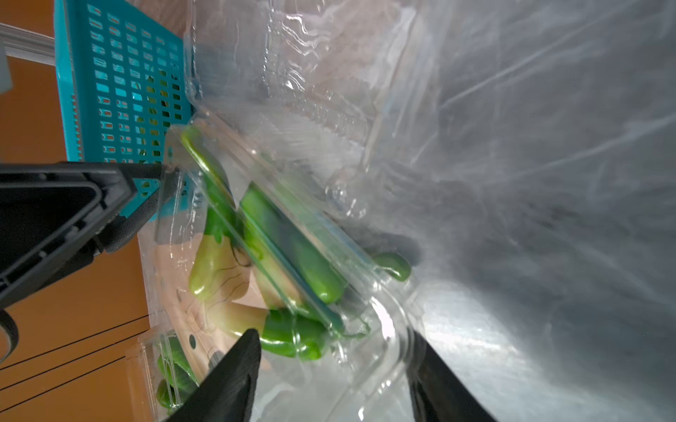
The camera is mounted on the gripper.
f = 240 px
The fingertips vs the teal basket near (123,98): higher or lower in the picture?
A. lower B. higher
A

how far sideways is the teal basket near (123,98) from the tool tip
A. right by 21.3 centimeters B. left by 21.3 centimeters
B

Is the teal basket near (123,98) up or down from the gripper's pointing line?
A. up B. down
A

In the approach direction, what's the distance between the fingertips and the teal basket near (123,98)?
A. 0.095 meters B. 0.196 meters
B

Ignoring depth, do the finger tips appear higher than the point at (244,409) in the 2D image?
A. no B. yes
B

